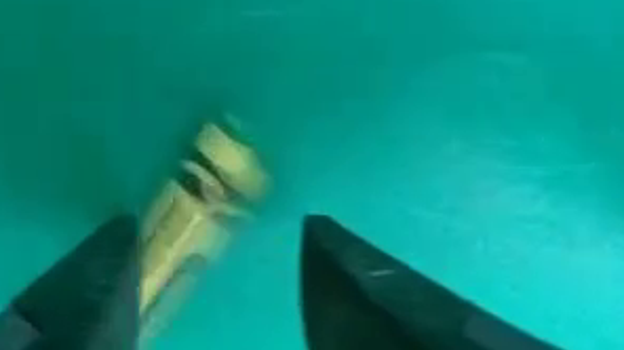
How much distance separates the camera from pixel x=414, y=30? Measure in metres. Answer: 0.116 m
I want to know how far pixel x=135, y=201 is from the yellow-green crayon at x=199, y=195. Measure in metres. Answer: 0.011 m
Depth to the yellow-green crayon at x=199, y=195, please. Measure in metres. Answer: 0.116 m
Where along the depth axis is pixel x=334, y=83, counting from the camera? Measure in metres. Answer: 0.115 m
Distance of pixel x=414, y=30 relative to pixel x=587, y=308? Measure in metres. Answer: 0.073 m
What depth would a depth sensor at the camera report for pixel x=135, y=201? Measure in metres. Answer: 0.113 m
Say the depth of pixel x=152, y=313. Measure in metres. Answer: 0.123 m
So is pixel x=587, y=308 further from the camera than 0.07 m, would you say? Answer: yes
